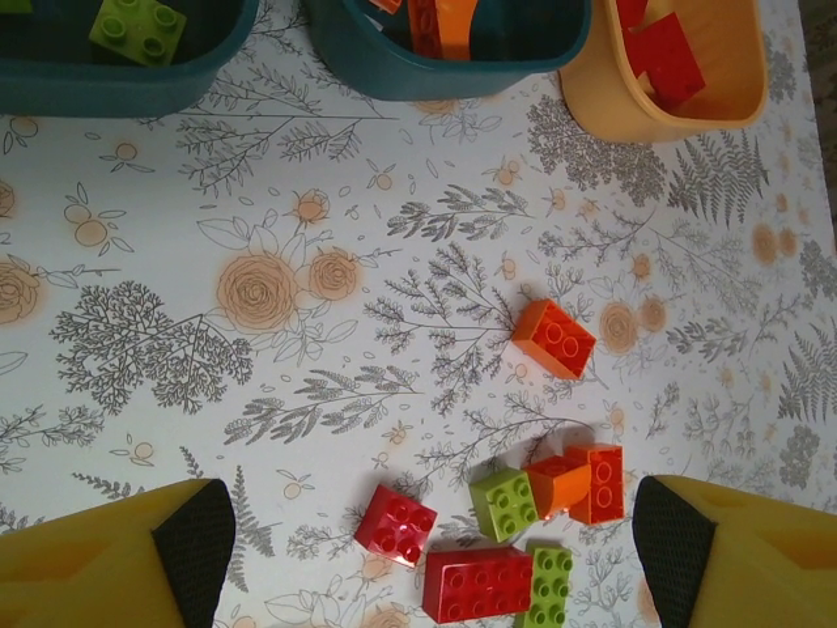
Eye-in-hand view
Q: The gripper must shift which way to line up with the long red brick @ 478,582, left or right?
A: right
Q: How far across, left or right, is the single orange brick @ 553,338 from the jaws?
A: right: 81 mm
Q: How far do the arm's fingertips sit from the light green brick @ 137,26?
A: 245 mm
Q: How far forward must the end effector still travel before its fingertips draw level with the single orange brick @ 553,338?
A: 218 mm
Q: How far is the small red brick @ 395,523 displaced sideways from the gripper fingers?
A: left: 17 mm
Q: What's the camera depth reading for the long red brick @ 478,582?
A: 283 mm
Q: Is the small red brick @ 395,523 still farther away than 55 mm along the line the tool tip is pointing? True or false?
A: true
Q: State the up/down offset of the small red brick @ 395,523 from the gripper's pointing line in the end effector's frame.
A: down: 143 mm
